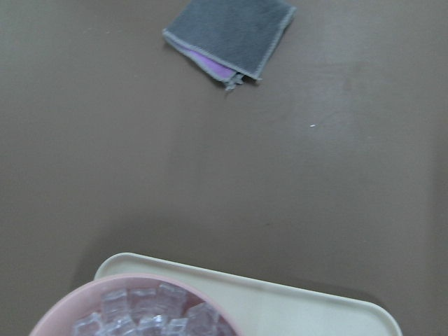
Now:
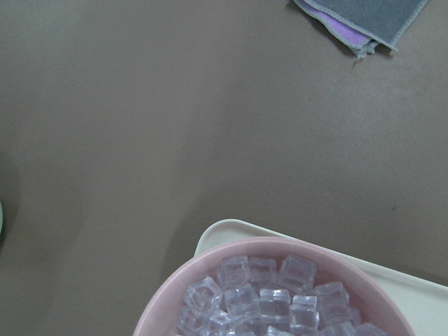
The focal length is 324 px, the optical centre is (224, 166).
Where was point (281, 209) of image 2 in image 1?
[171, 237]
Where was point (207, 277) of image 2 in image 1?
[93, 312]
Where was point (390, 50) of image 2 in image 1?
[255, 79]
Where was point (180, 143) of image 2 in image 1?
[75, 186]
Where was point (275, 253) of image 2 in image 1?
[150, 285]
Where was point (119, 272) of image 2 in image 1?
[27, 316]
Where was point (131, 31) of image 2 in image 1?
[24, 83]
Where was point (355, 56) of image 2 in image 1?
[225, 88]
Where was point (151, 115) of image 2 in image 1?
[47, 162]
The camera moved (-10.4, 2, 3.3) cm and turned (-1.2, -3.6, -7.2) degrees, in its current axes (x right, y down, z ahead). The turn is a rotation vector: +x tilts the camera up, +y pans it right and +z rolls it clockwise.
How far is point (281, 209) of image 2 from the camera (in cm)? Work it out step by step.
Match in image 1: (171, 237)
Lens distortion: small
Corrected for the turn = (171, 237) rotated by (1.2, 3.6, 7.2) degrees = (184, 224)
Shift in x = 184 - 281 = -97 px
Pixels from centre = 184 - 224 = -40 px
Depth = (focal length · move right - pixels from centre · move ahead) / shift = (324 · (-10.4) - (-40) · 3.3) / (-97) = (-3369.6 - (-132)) / (-97) = -3237.6 / (-97) = 33.4 cm
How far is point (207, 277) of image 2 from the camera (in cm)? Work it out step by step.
Match in image 1: (93, 312)
Lens distortion: small
Corrected for the turn = (93, 312) rotated by (1.2, 3.6, 7.2) degrees = (101, 285)
Shift in x = 101 - 207 = -106 px
Pixels from centre = 101 - 224 = -123 px
Depth = (focal length · move right - pixels from centre · move ahead) / shift = (324 · (-10.4) - (-123) · 3.3) / (-106) = (-3369.6 - (-405.9)) / (-106) = -2963.7 / (-106) = 28.0 cm
